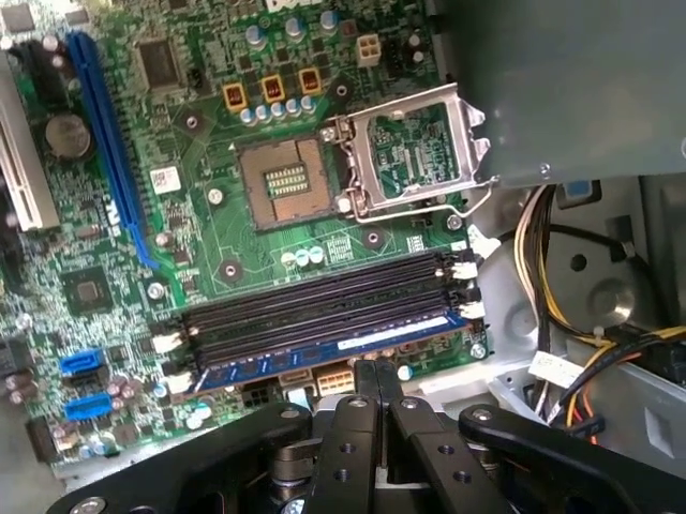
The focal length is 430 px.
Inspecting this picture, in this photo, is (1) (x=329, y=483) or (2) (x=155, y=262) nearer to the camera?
(1) (x=329, y=483)

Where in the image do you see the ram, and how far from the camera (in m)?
[331, 352], 0.199 m

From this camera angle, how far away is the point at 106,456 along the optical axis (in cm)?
23.1

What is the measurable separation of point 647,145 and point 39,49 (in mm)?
237

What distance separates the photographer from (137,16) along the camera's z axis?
0.20 meters

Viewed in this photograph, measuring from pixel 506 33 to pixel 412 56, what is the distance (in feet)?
0.19

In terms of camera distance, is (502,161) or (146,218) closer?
(502,161)

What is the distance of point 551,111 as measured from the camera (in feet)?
0.47

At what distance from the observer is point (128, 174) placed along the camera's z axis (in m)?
0.20

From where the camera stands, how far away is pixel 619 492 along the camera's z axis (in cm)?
7.7

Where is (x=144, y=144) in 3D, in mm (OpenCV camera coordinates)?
(-97, -57, 204)

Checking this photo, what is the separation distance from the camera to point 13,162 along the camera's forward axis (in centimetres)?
18.7

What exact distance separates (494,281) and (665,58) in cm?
15.2

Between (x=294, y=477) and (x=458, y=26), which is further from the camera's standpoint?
(x=458, y=26)

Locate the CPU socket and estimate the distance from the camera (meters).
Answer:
[282,182], 0.211 meters

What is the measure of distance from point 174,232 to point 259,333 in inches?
2.60

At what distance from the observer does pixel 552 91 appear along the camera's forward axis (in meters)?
0.14

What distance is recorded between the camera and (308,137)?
20.7 centimetres

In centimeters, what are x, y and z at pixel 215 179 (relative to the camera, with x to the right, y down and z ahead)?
(-6.3, -4.1, 20.9)
